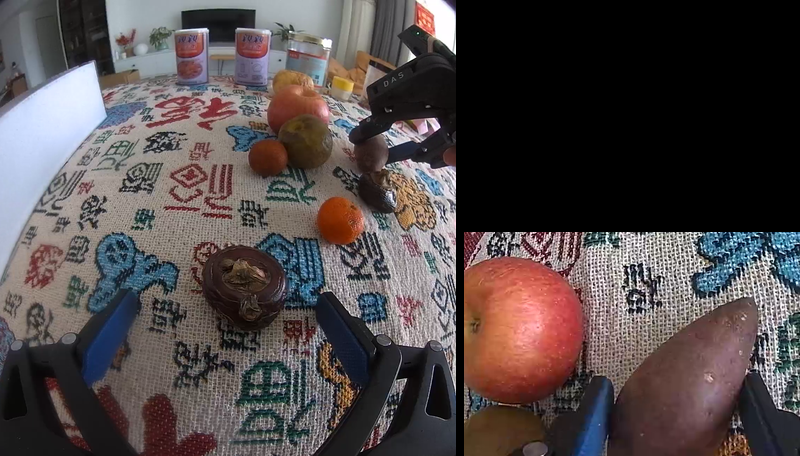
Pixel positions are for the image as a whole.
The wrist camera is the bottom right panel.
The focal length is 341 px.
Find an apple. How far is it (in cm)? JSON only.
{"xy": [513, 329], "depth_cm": 12.0}
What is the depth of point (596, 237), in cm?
18.1
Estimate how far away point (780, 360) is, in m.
0.130
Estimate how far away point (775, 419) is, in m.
0.090
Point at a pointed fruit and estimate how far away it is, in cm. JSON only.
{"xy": [683, 404], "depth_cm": 10.5}
